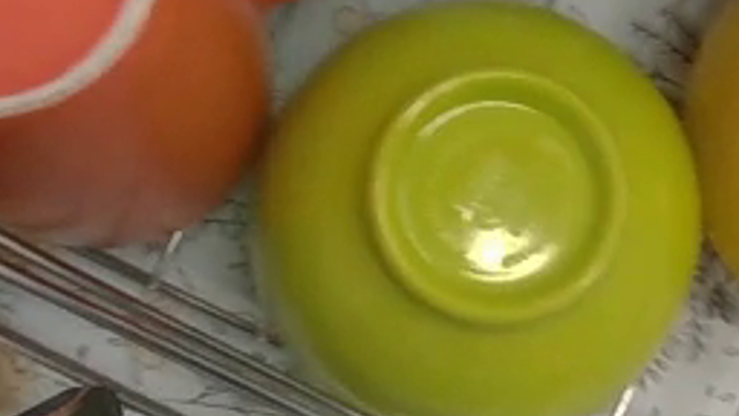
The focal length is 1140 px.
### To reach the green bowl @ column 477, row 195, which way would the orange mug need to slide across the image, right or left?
Right.

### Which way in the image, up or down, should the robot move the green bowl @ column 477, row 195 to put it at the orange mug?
Up.

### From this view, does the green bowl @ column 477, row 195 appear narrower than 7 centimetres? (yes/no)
No.

